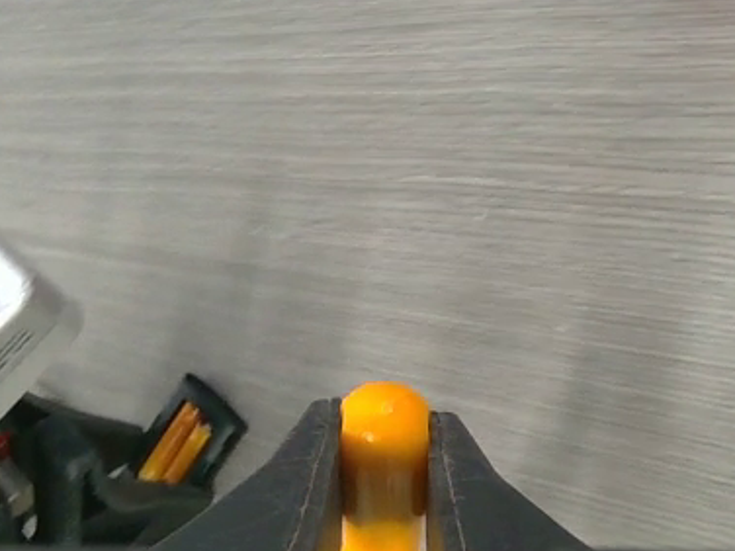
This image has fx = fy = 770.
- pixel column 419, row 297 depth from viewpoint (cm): 30
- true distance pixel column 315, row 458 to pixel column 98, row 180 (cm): 33
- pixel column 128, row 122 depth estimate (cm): 40
